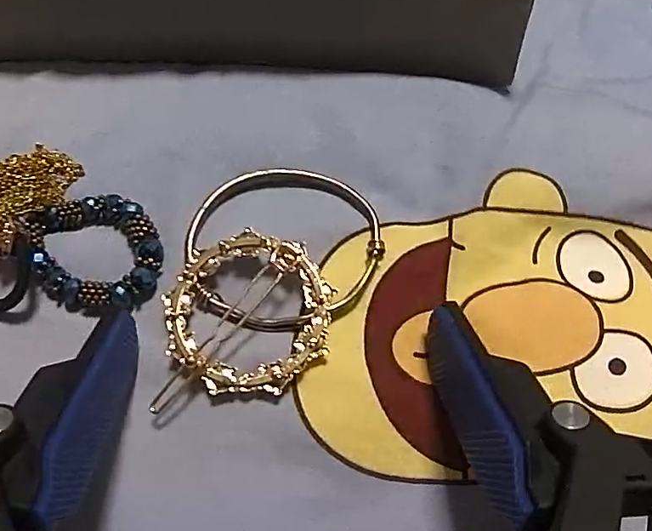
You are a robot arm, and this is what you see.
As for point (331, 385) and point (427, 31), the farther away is point (427, 31).
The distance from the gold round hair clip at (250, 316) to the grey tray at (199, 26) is 101 millimeters.
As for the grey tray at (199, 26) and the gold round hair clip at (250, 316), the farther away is the grey tray.
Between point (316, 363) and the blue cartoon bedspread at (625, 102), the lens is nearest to point (316, 363).
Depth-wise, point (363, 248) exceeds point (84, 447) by 52 millimeters.
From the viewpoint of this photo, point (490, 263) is 131 millimeters away.
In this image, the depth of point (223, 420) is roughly 112 millimeters.
